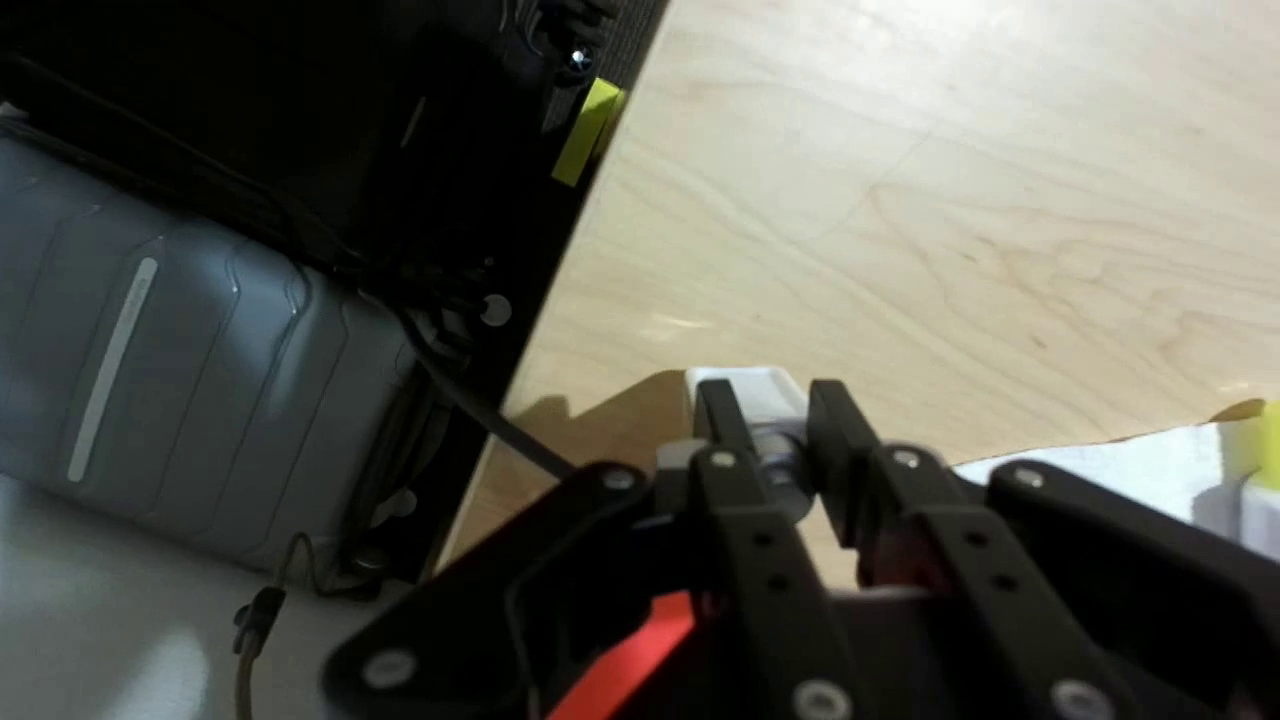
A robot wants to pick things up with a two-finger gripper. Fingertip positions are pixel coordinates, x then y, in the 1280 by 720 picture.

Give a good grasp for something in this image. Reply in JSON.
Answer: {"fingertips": [[501, 472], [539, 397]]}

